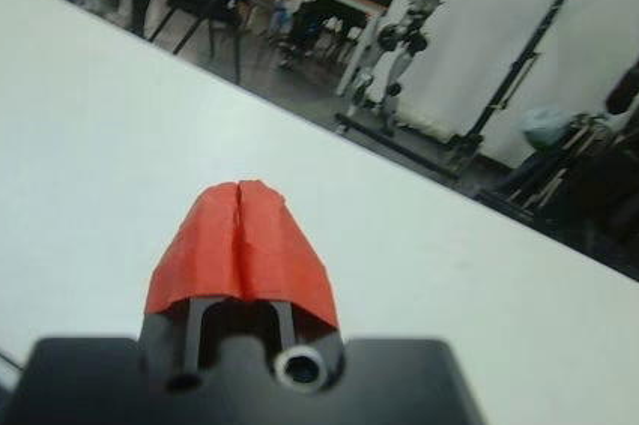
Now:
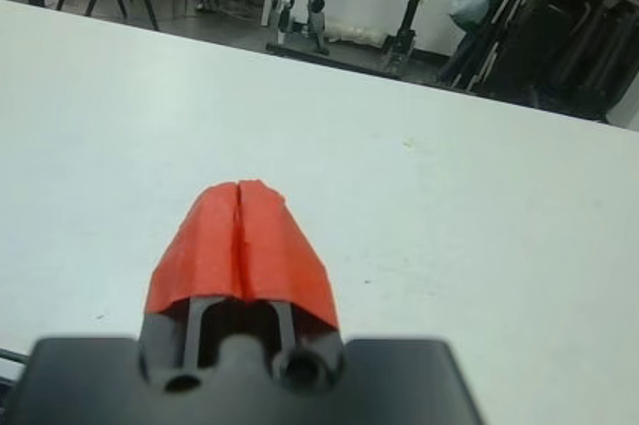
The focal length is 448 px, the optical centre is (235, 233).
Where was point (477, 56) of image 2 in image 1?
[541, 176]
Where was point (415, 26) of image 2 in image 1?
[485, 132]
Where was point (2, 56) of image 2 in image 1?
[105, 83]
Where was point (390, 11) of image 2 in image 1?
[463, 112]
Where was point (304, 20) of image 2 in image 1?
[378, 99]
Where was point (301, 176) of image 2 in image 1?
[350, 274]
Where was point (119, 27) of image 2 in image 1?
[213, 79]
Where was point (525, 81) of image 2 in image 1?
[585, 216]
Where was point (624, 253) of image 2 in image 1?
out of view
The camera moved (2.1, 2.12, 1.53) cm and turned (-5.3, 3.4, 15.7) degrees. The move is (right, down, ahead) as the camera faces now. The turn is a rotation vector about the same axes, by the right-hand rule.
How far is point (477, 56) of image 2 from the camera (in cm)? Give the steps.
In image 1: (541, 176)
Lens distortion: small
Without the rotation = (541, 176) rotated by (5.3, -3.4, -15.7) degrees = (479, 60)
Shift in y = 60 - 56 = 4 px, too small to triangulate
Depth ≈ 279.4 cm
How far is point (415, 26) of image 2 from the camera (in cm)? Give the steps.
In image 1: (485, 132)
Lens distortion: small
Without the rotation = (485, 132) rotated by (5.3, -3.4, -15.7) degrees = (417, 30)
Shift in y = 30 - 26 = 4 px, too small to triangulate
Depth ≈ 320.9 cm
